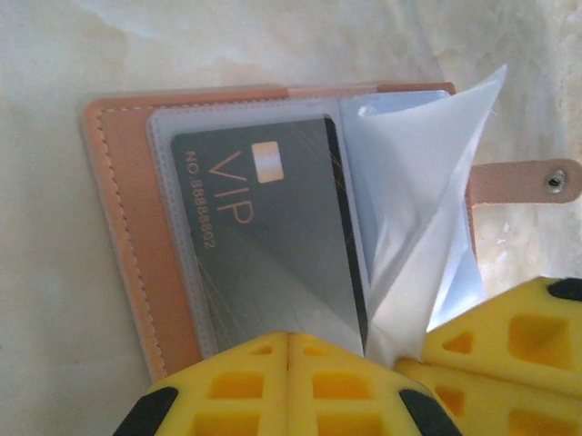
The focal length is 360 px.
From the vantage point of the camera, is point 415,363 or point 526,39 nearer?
point 415,363

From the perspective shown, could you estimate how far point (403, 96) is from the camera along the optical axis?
14.5 cm

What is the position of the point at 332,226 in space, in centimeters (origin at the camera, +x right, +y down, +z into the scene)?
(1.6, 0.2, 12.4)

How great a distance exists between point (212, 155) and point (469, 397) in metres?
0.082

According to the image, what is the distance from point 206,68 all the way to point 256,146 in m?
0.025

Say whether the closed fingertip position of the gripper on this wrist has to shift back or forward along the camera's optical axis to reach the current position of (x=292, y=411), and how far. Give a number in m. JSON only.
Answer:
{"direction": "back", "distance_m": 0.036}

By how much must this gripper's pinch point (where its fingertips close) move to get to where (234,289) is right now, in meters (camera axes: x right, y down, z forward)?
(-0.015, -0.015, 0.009)

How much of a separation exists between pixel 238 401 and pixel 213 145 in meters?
0.065

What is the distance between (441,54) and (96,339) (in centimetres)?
17.7

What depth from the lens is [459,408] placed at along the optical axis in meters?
0.069

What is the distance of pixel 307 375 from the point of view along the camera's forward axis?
69mm

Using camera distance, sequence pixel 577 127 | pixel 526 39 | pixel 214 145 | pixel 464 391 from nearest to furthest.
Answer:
pixel 464 391 → pixel 214 145 → pixel 526 39 → pixel 577 127

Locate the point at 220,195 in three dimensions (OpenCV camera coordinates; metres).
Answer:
(-0.018, -0.007, 0.100)

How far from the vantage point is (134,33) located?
0.086 m

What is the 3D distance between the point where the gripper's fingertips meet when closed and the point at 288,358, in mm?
19

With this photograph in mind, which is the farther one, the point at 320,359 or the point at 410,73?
the point at 410,73

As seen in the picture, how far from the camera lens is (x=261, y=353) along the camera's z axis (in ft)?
0.261

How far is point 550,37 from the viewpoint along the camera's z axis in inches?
9.54

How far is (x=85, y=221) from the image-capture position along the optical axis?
3.22 inches

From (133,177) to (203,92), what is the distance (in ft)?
0.099

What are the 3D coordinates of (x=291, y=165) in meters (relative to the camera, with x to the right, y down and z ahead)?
(0.002, -0.018, 0.114)

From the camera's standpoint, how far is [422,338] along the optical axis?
0.265 ft

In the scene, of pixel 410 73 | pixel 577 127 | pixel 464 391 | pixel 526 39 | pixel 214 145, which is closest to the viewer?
pixel 464 391

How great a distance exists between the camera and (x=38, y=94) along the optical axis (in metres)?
0.075

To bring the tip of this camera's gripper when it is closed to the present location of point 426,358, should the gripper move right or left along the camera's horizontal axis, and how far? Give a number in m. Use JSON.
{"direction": "right", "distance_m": 0.030}

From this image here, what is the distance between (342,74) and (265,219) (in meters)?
0.062

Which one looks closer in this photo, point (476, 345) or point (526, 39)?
point (476, 345)
